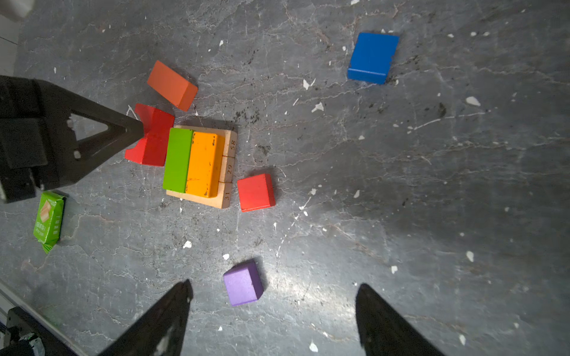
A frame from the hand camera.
Which way do you tap the blue cube at [375, 48], left or right in this view, to close the gap between it and the green bar at [181, 135]? Answer in JSON.
=> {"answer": "left"}
With y measured upward from the image's bottom edge, is the y of the blue cube at [375, 48] less than the y of the red cube at [254, 187]? Answer in JSON.
=> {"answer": "no"}
Which way would a fan aimed from the red cube at [254, 187] at the blue cube at [375, 48] push the air, right or left as seen by the camera? Answer in JSON.
=> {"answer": "right"}
If this photo were cropped to just its right half, would most of the orange bar at [173, 87] survive the crop? Answer in JSON.
=> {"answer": "no"}
Cutting the print down the middle and keeping only the left piece, would you still have most of the green bar at [181, 135]? Answer in JSON.
=> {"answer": "yes"}
In pixel coordinates with the origin at the top-left and y increasing downward, which has the smaller y value: the blue cube at [375, 48] or the red cube at [254, 187]? Answer in JSON.
=> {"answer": "the blue cube"}
